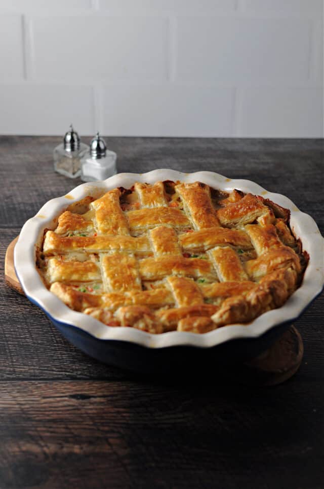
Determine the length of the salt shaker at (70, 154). 2.6 inches.
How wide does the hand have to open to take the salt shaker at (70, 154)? 1.5 inches.
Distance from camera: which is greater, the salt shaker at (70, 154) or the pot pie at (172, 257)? The salt shaker.
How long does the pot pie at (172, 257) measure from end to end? 9.2 inches.
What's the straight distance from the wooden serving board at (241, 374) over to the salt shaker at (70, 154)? 18.9 inches.
